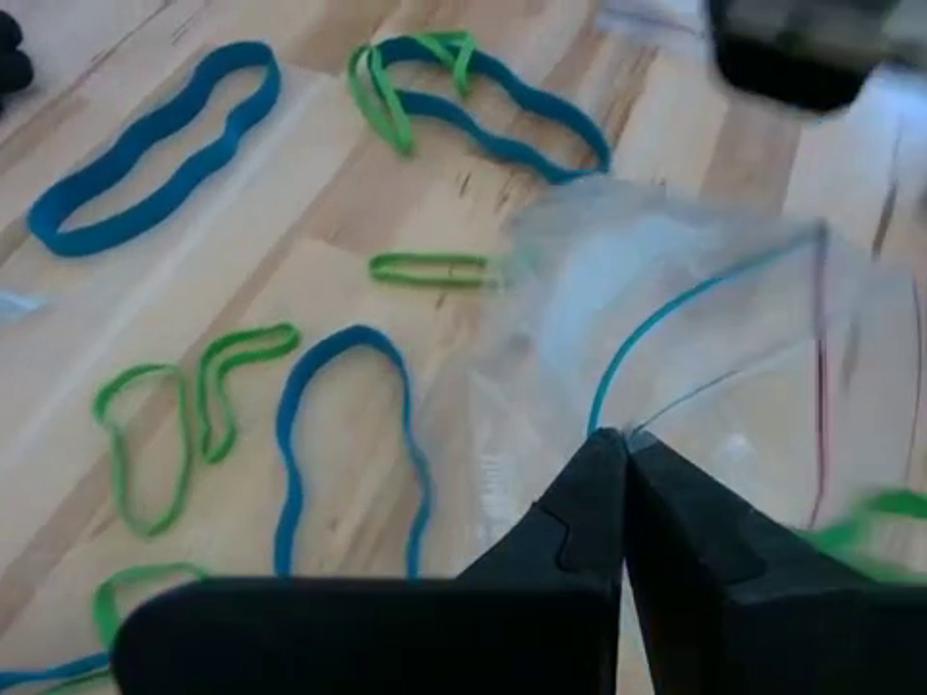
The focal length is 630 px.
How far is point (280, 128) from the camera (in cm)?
34.1
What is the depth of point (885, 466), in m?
0.27
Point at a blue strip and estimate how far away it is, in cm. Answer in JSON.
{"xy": [87, 240], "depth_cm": 29.3}
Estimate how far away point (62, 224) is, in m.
0.30
